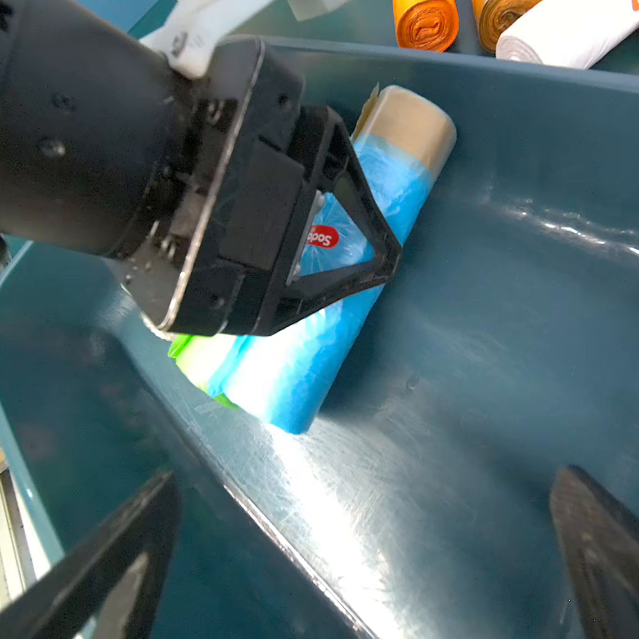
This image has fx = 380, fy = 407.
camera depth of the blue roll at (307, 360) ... 168 millimetres
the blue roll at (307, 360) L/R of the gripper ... left
